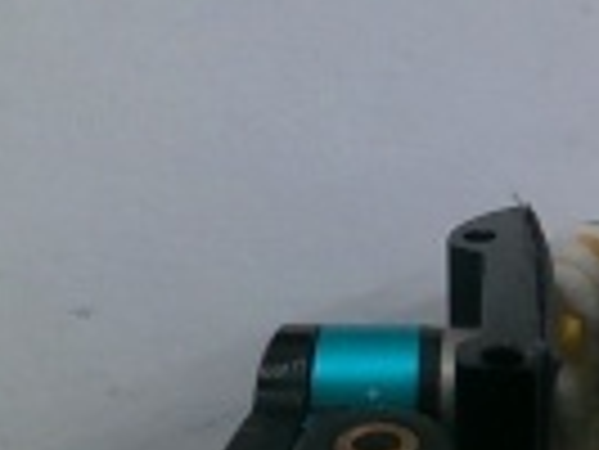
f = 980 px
The surface at [448, 15] — depth?
Answer:
156 mm
The surface at [141, 177] — depth?
Answer:
135 mm
The surface at [407, 330] — depth?
Answer:
84 mm
The surface at [204, 312] — depth?
Answer:
125 mm
The surface at [421, 24] — depth?
Answer:
155 mm
The surface at [245, 123] — depth?
Answer:
141 mm
camera to the surface at [592, 330] distance pls
Answer:
97 mm
